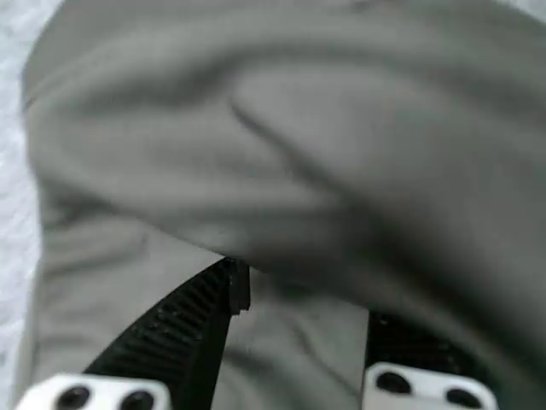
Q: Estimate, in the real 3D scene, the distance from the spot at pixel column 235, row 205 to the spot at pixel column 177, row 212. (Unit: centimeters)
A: 2.1 cm.
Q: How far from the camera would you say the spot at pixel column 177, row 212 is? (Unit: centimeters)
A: 12.9 cm.
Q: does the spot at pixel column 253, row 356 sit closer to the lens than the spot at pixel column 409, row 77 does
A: No.
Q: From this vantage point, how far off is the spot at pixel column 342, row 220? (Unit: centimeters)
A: 11.1 cm.
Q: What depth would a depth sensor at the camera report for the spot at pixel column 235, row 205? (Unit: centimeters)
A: 12.2 cm.
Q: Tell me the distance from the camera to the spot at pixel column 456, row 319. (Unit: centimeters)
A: 9.8 cm.
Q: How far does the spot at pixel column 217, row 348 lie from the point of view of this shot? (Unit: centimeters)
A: 10.5 cm.
